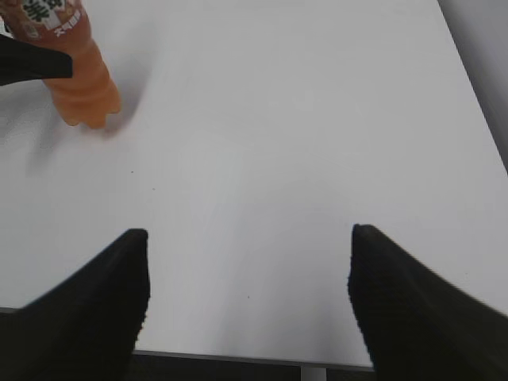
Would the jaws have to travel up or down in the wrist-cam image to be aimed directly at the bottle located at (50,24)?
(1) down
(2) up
(2) up

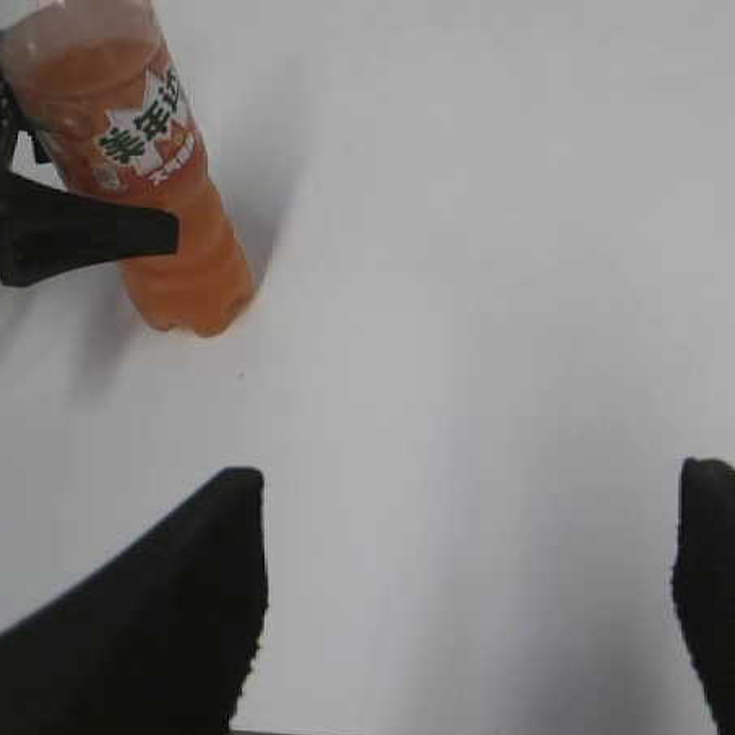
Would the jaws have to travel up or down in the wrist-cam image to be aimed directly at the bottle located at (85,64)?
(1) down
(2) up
(2) up

